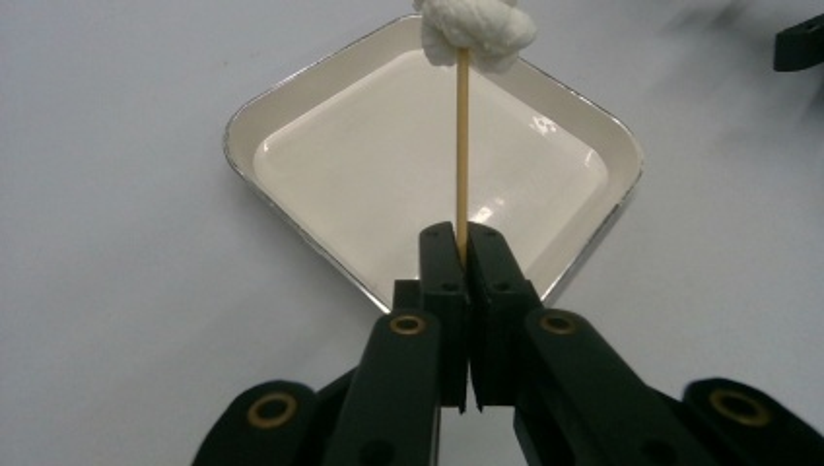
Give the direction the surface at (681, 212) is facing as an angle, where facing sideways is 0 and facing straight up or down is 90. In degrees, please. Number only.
90

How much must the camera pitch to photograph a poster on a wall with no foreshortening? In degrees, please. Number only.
59

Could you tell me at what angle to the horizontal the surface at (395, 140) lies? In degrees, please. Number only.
1

